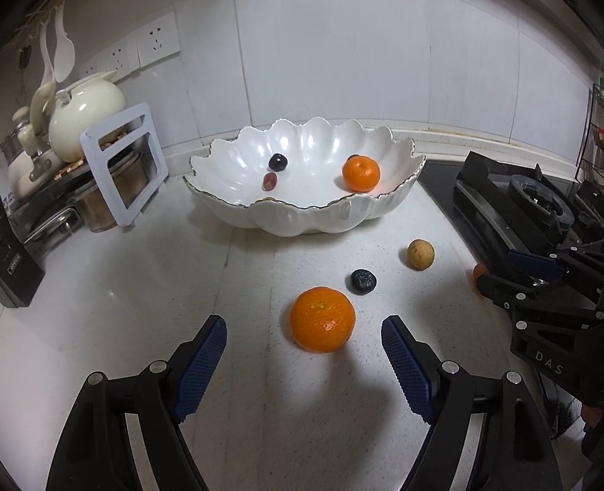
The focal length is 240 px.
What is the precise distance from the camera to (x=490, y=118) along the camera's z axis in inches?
14.36

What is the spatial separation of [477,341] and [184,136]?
1.759 ft

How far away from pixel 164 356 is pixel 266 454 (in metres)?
0.11

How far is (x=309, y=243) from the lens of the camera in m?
0.25

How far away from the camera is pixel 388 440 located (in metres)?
0.11

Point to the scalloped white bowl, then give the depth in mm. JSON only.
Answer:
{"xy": [306, 218], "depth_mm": 192}

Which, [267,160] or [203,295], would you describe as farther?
[267,160]

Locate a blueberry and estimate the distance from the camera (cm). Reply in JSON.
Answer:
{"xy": [363, 282], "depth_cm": 18.8}

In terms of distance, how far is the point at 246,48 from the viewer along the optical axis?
0.993ft

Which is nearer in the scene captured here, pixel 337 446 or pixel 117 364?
pixel 337 446

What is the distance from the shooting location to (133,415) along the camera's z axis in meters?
0.12

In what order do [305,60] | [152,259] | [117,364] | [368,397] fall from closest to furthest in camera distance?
1. [368,397]
2. [117,364]
3. [152,259]
4. [305,60]

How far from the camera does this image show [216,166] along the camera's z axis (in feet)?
1.01

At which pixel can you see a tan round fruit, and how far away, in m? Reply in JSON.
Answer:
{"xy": [420, 255], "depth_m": 0.197}

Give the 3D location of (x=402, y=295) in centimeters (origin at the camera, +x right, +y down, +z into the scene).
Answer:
(8.4, 4.2, 18.9)

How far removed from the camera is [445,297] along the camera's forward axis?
0.18 m

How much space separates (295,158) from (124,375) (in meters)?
0.37

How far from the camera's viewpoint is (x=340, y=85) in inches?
14.04

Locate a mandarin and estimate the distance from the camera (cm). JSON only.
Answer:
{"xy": [322, 319], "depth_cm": 14.4}

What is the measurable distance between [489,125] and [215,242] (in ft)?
1.95

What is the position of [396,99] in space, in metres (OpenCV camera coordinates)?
(0.173, -0.272, 0.368)
